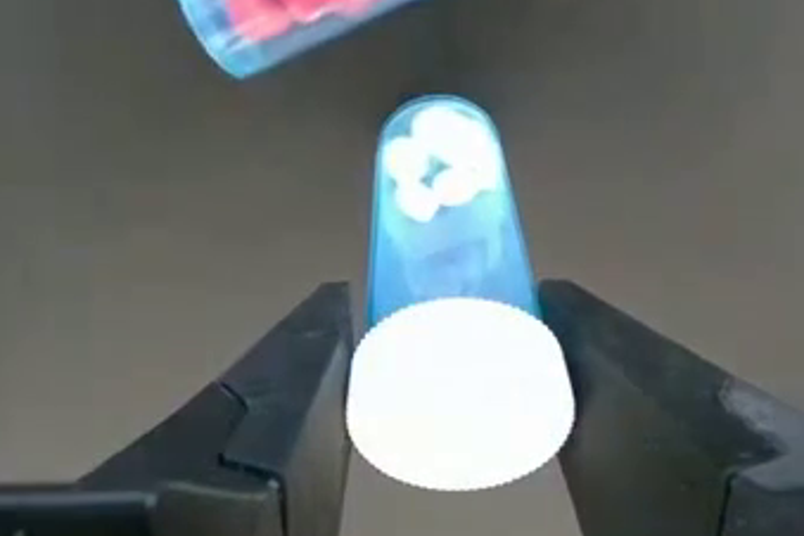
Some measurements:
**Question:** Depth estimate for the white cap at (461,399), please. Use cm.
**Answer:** 8.7 centimeters

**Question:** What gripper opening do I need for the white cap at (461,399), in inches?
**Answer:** 1.0 inches

